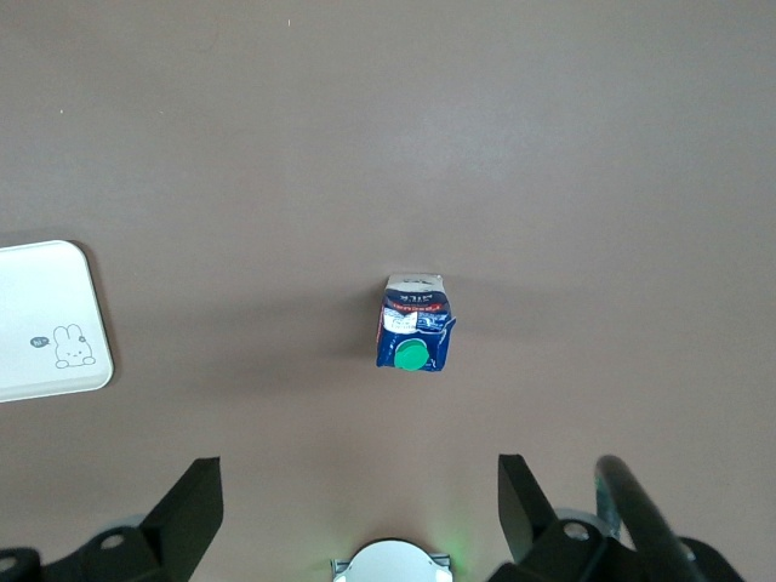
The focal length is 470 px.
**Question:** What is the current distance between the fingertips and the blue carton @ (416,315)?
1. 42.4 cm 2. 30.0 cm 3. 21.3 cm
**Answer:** 2.

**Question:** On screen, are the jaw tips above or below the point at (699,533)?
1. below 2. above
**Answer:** 2.

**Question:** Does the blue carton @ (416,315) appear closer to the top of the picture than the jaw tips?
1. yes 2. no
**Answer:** 1.

